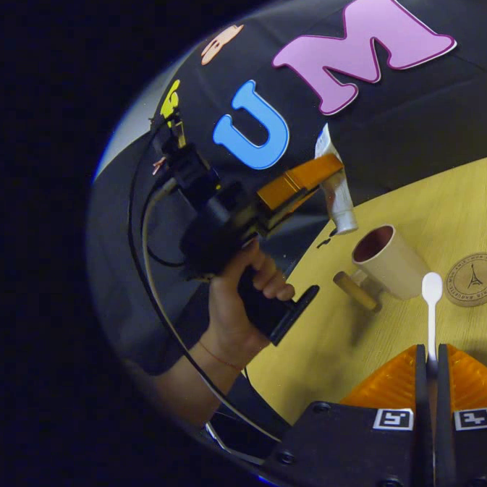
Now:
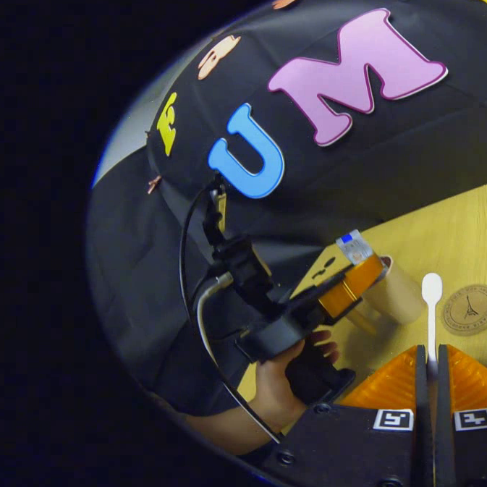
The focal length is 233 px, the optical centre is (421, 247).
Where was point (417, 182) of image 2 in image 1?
[425, 151]
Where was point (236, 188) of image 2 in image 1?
[241, 161]
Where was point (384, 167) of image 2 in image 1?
[391, 136]
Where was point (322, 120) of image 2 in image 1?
[327, 91]
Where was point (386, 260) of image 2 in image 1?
[389, 229]
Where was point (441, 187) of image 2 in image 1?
[449, 156]
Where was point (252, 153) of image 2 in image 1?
[257, 126]
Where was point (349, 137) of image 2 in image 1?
[354, 105]
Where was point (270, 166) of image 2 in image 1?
[275, 137]
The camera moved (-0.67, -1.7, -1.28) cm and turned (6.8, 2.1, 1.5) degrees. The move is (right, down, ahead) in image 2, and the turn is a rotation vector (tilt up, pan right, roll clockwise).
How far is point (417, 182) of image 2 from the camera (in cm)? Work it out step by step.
Same point in image 1: (425, 151)
Lens distortion: too large to triangulate
Depth by eye ≈ 59.8 cm
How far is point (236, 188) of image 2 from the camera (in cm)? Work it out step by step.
Same point in image 1: (241, 161)
Lens distortion: too large to triangulate
Depth by eye ≈ 60.3 cm
